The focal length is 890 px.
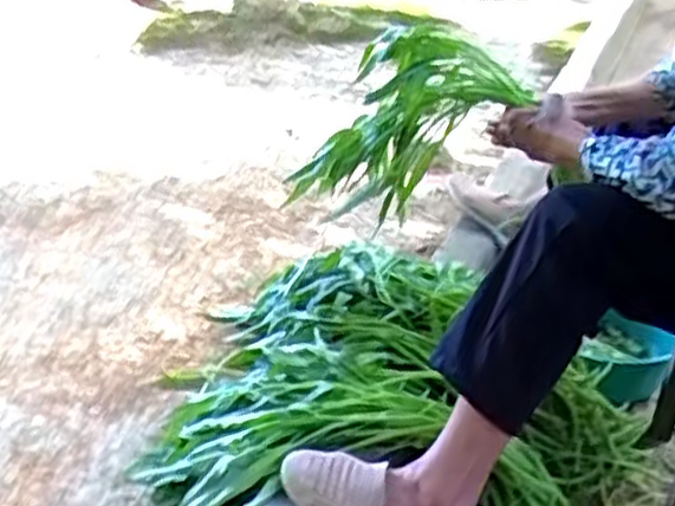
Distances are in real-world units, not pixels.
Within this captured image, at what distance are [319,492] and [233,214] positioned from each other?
1003mm

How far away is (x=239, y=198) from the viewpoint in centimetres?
200.2

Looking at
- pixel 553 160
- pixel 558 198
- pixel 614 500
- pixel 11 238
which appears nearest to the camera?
pixel 558 198

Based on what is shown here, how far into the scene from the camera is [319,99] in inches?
103.52

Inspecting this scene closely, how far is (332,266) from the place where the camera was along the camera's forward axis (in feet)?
4.505

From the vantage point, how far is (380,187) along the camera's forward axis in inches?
52.95

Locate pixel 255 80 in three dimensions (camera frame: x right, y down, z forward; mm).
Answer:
(-246, -519, 2690)

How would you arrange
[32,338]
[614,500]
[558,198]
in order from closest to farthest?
[558,198] < [614,500] < [32,338]

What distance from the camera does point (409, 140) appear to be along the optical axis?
4.262 ft

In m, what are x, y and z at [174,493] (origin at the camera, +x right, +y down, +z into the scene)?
(-0.203, 0.300, 1.111)

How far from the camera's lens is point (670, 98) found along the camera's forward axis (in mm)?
1243

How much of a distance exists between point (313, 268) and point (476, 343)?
18.27 inches

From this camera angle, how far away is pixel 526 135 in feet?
3.497

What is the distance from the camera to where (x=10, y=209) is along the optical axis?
1859 mm

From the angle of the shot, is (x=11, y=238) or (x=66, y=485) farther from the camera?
(x=11, y=238)

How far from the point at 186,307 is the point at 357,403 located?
513 millimetres

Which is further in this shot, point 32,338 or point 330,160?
point 32,338

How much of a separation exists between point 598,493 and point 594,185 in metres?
0.500

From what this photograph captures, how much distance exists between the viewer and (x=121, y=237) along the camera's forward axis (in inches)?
69.36

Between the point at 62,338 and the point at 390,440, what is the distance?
62.5 cm

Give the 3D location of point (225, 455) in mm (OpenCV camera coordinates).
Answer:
(-136, 246, 1082)

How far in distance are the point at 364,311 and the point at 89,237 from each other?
0.704 meters

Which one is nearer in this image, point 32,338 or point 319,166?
point 319,166
